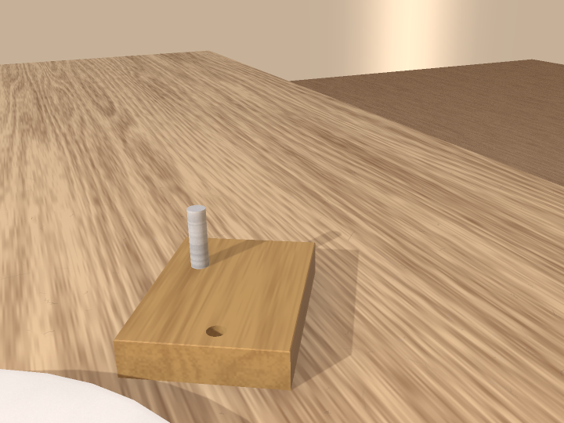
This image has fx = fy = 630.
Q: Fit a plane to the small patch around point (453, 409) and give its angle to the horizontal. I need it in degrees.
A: 0°
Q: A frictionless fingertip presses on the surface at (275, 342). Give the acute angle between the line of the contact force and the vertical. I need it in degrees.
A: 0°
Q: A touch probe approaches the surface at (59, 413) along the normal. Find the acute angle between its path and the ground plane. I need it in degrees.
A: 74°
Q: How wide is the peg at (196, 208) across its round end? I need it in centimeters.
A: 1.1 centimeters
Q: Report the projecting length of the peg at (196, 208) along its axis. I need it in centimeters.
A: 3.6 centimeters
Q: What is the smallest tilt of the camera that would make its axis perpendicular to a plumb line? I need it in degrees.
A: 21°
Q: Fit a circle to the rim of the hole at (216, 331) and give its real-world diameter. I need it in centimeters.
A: 1.0 centimeters
